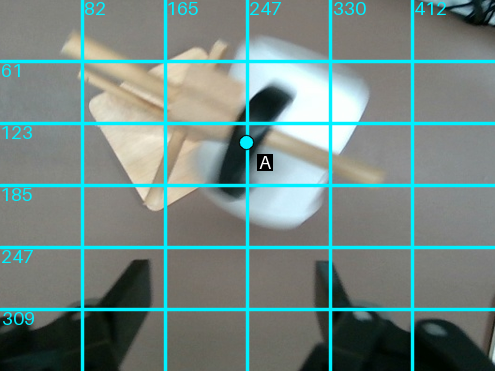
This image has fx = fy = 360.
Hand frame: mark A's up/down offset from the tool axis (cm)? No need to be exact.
up: 7cm
